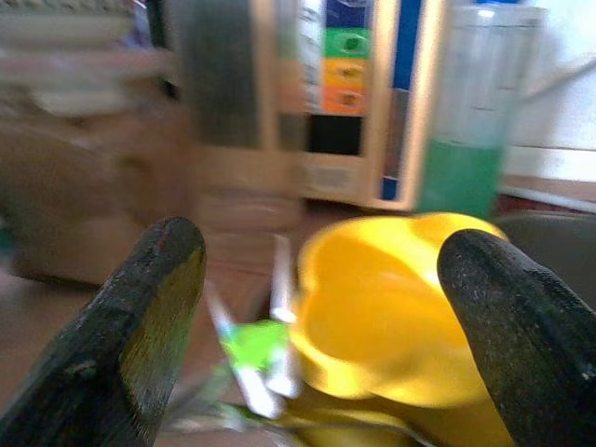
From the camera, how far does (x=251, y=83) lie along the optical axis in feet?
0.851

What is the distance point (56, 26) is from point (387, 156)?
0.742 ft

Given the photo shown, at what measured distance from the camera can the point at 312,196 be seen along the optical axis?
12.93 inches

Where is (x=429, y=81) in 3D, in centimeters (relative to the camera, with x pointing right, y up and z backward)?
(9.1, 10.1, -26.9)

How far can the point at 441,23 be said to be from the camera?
0.829ft

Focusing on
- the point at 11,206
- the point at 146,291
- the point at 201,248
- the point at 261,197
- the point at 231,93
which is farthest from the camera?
the point at 261,197

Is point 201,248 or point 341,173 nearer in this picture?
point 201,248

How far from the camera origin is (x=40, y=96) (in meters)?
0.191

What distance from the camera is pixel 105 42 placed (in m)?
0.204

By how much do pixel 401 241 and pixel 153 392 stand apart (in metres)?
0.176

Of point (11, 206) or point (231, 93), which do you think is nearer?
point (11, 206)

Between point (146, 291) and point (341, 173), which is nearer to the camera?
point (146, 291)

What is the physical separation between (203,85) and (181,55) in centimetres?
2.2

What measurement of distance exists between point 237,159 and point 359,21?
0.129 m

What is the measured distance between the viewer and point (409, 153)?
0.295 meters

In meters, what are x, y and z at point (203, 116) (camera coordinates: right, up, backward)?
(-0.068, 0.073, -0.259)

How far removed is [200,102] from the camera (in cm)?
25.4

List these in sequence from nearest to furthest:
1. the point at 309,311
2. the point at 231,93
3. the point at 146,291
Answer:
the point at 146,291 → the point at 309,311 → the point at 231,93

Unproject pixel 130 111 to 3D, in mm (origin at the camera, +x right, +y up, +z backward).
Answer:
(-97, 63, -212)

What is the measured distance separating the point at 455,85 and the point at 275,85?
0.127 metres

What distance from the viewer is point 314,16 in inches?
10.37

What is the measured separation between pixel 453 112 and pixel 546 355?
242mm

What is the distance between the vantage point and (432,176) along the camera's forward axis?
0.981 ft
